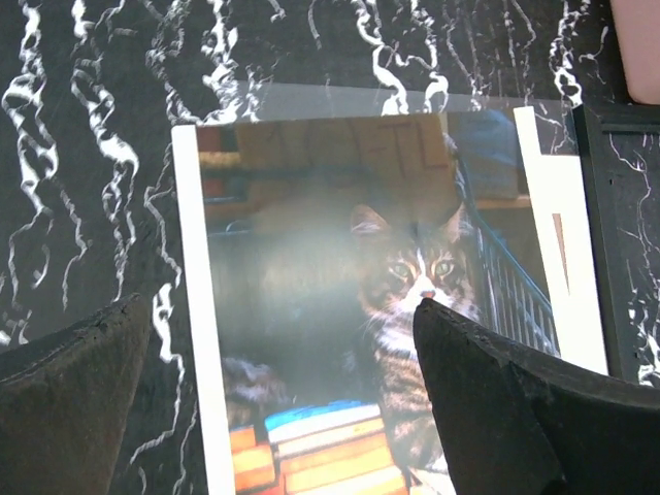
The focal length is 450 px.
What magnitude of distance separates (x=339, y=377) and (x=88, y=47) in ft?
1.000

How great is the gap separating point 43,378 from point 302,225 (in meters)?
0.257

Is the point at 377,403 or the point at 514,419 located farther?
the point at 377,403

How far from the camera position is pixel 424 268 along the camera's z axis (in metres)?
0.351

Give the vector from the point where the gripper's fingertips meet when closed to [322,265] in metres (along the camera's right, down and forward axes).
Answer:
(0.011, -0.006, 0.182)

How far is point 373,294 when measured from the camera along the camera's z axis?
33.7 centimetres

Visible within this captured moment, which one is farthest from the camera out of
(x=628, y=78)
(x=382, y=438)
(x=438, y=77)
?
(x=628, y=78)

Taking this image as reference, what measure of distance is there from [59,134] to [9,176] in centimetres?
4.4

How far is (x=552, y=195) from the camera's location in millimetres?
391

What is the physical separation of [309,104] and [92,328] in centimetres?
28.2

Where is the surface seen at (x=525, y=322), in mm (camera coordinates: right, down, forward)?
(153, 59, 366)

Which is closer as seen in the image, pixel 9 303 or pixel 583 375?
pixel 583 375

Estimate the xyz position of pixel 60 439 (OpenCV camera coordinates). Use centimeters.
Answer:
(-5.6, 4.0, 8.6)

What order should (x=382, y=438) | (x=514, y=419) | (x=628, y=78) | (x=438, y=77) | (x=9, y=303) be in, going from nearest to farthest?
(x=514, y=419) < (x=9, y=303) < (x=382, y=438) < (x=438, y=77) < (x=628, y=78)

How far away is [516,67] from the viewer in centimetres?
40.8

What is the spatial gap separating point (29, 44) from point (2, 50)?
0.061 ft

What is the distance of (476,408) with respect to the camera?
0.342ft

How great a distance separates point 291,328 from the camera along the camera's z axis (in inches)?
12.48

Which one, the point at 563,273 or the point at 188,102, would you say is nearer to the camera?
the point at 188,102

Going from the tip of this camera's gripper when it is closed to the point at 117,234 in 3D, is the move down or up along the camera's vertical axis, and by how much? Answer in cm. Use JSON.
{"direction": "up", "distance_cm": 2.8}

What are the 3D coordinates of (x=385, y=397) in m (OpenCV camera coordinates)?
(0.039, 0.109, 0.327)

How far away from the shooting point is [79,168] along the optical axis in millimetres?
298

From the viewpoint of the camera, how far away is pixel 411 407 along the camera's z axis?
1.086 ft

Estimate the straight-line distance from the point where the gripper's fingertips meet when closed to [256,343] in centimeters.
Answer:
17.2

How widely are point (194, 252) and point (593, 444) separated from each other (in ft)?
0.907

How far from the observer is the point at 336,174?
344 millimetres

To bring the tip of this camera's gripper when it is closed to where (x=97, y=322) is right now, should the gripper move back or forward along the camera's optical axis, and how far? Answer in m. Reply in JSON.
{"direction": "back", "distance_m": 0.038}
